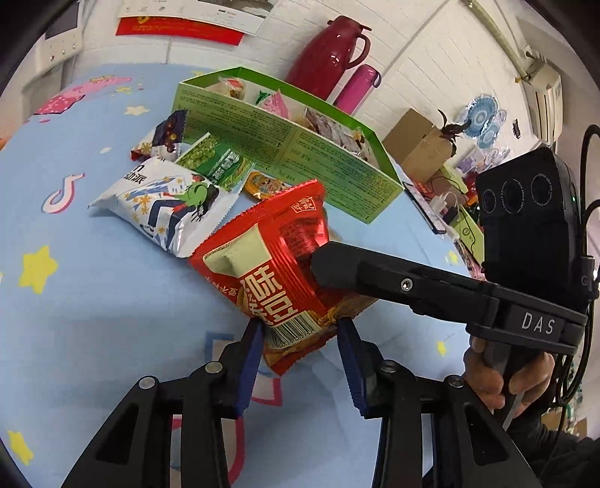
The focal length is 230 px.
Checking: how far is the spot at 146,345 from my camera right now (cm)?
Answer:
~10.7 centimetres.
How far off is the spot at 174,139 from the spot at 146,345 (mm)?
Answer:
~168 millimetres.
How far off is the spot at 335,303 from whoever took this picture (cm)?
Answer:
~10.9 centimetres.
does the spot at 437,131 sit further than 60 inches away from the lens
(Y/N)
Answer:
N.
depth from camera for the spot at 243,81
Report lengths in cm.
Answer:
~30.6 centimetres.
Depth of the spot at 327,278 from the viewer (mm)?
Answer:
~94 millimetres.
